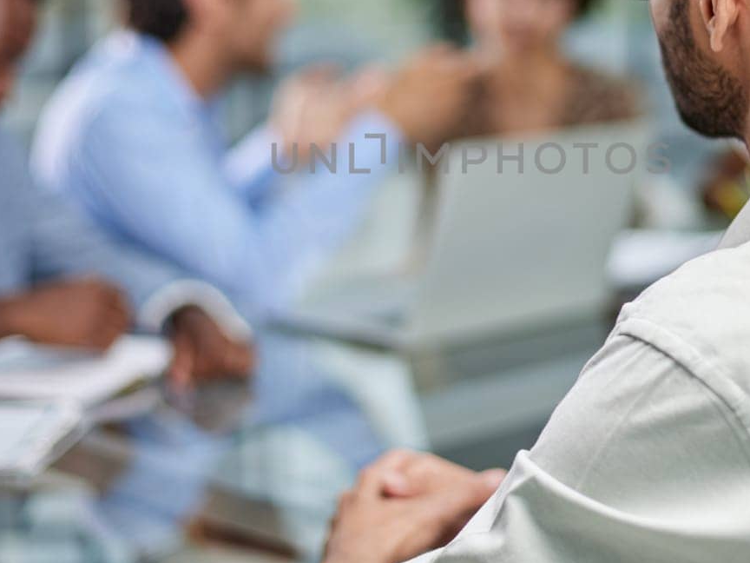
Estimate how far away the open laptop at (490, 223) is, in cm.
370.6
